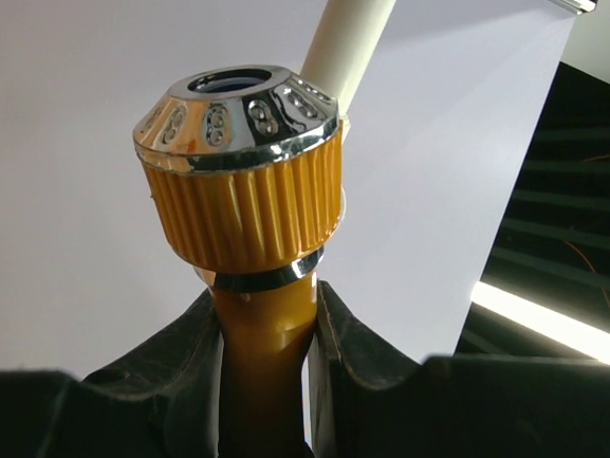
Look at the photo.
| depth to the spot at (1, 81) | 0.560 m. |
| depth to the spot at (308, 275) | 0.103 m. |
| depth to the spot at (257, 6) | 0.648 m. |
